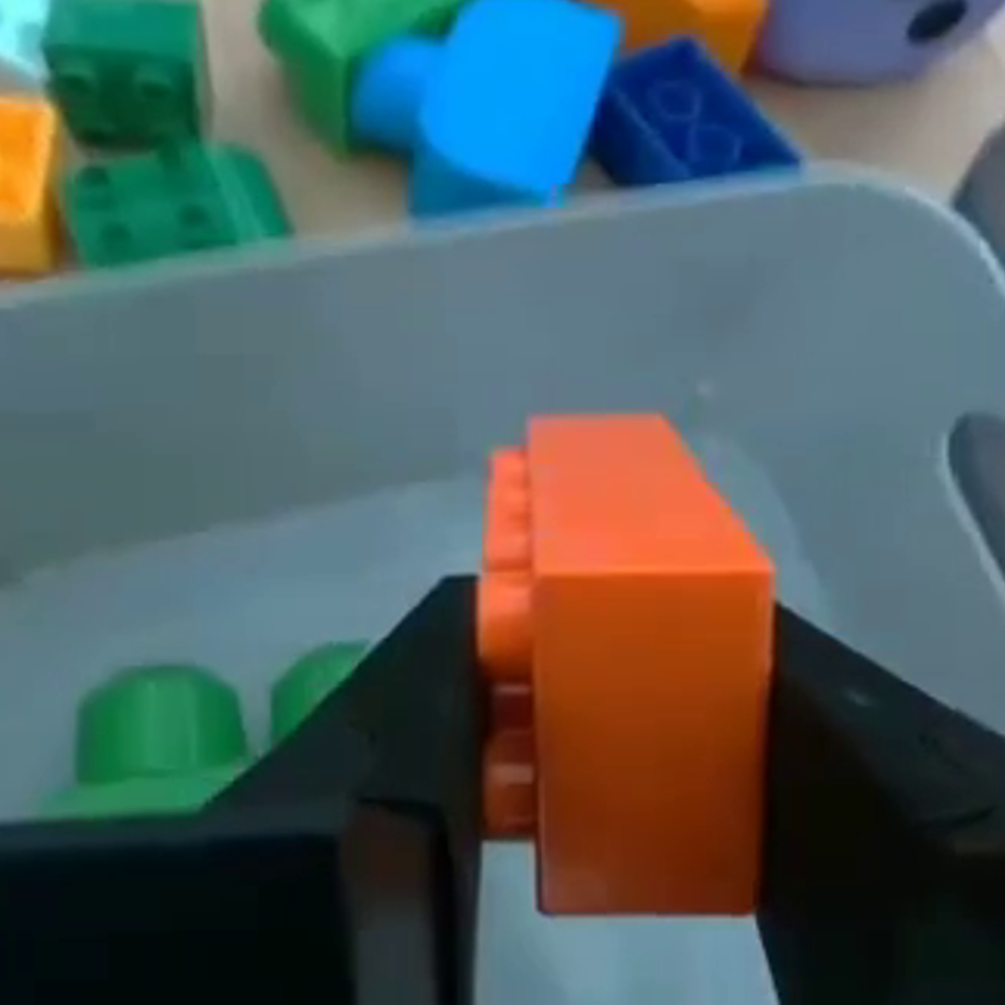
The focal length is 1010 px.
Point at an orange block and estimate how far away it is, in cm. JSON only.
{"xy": [620, 633], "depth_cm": 7.9}
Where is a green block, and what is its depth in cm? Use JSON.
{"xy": [175, 723], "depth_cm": 16.0}
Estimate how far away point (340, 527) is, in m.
0.208
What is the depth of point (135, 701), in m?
0.160
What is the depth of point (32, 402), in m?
0.150
